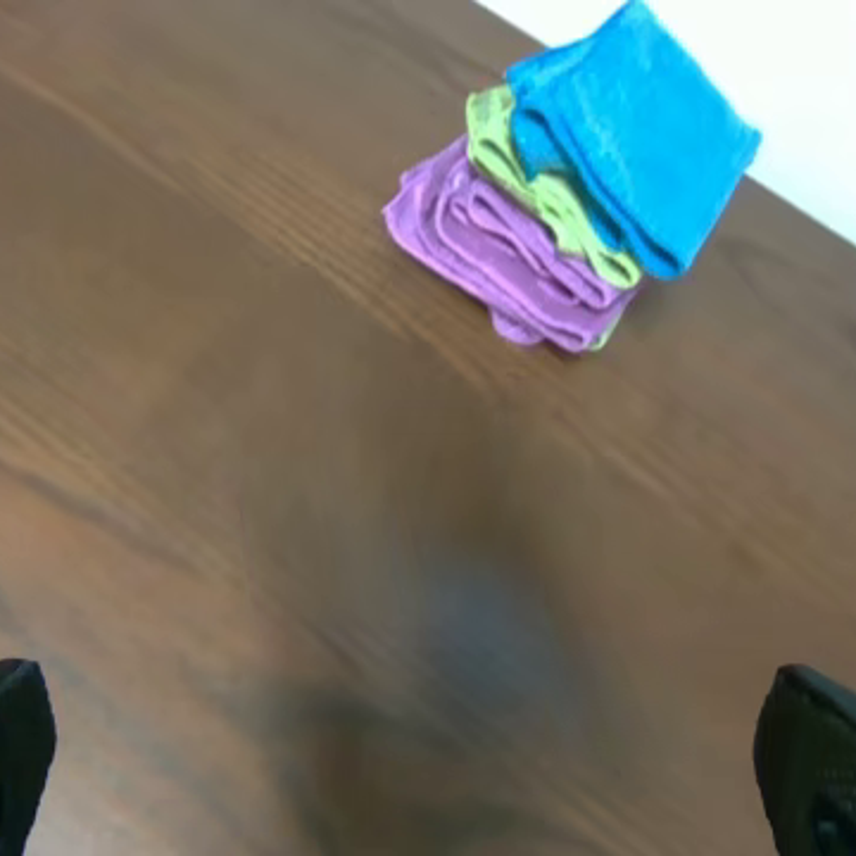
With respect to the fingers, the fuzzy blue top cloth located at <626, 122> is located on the right.
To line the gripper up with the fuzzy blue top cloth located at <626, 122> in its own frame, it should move 12 centimeters right and 4 centimeters up.
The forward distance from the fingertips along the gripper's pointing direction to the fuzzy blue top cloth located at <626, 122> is 37 centimeters.
